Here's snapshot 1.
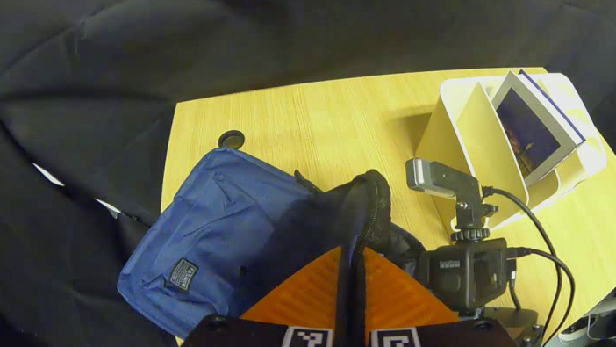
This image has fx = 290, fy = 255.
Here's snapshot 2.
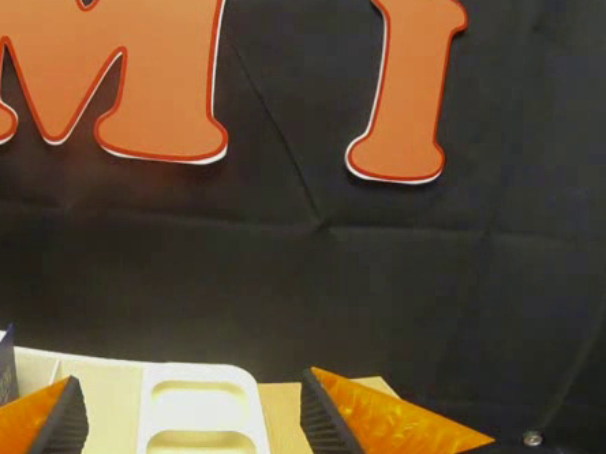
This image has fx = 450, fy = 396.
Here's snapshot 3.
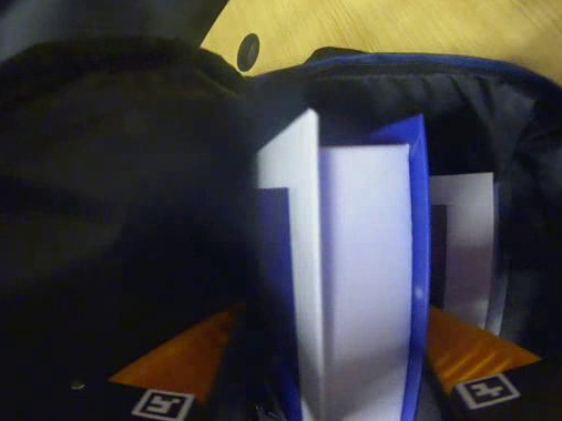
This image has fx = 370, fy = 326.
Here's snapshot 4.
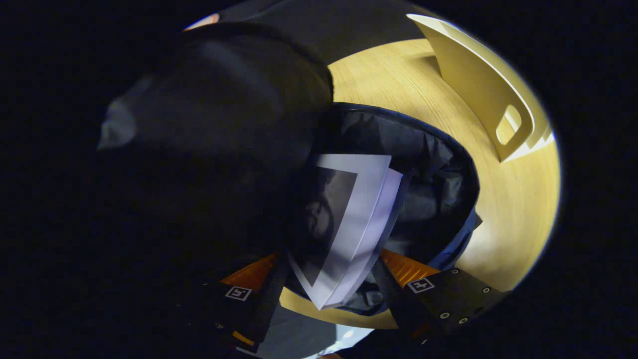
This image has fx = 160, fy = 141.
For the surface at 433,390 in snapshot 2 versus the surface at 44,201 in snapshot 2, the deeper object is the surface at 433,390 in snapshot 2.
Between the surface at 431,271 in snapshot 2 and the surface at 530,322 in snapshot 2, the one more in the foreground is the surface at 431,271 in snapshot 2.
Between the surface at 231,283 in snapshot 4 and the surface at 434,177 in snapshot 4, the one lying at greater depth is the surface at 434,177 in snapshot 4.
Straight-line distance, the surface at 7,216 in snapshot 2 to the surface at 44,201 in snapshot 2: 5 cm.
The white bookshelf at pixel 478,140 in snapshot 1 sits 41 cm from the camera.
